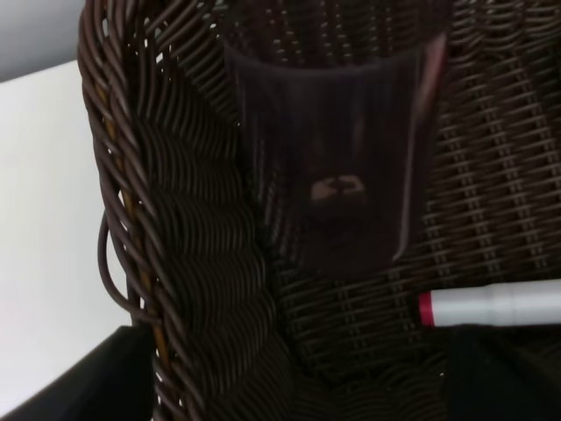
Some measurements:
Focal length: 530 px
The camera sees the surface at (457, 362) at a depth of 11.5 cm.
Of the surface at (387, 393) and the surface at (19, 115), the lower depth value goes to the surface at (387, 393).
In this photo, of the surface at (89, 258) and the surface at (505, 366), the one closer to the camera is the surface at (505, 366).
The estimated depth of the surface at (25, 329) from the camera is 25.5 cm.
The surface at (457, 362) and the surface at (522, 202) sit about 15.1 cm from each other.
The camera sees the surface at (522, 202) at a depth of 24.4 cm.
